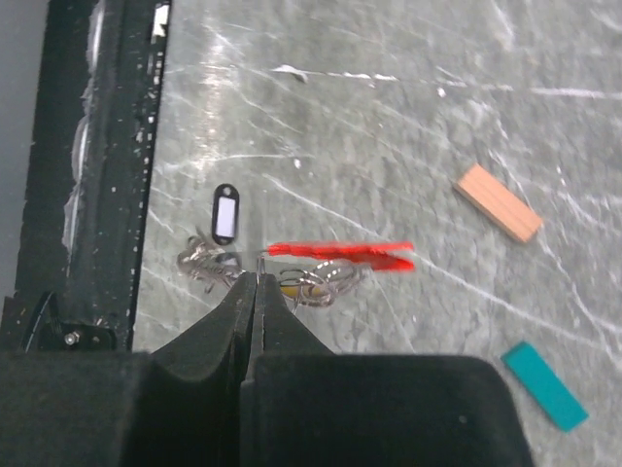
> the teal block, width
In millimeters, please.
Roughly 26 millimetres.
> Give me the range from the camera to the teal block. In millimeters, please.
Estimated at 350 millimetres.
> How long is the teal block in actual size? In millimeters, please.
Probably 79 millimetres.
